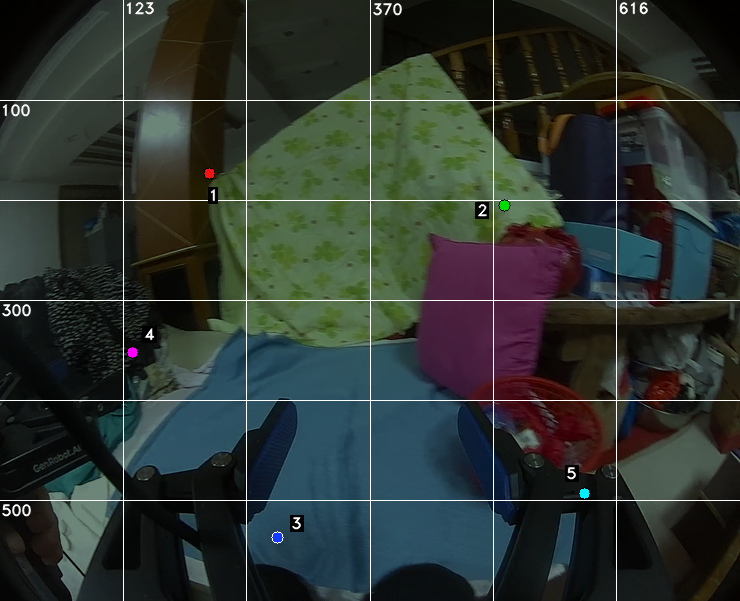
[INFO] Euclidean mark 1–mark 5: 160 cm
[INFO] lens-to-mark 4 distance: 73 cm
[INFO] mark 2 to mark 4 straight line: 129 cm
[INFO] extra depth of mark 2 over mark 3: 35 cm
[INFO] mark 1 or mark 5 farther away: mark 1
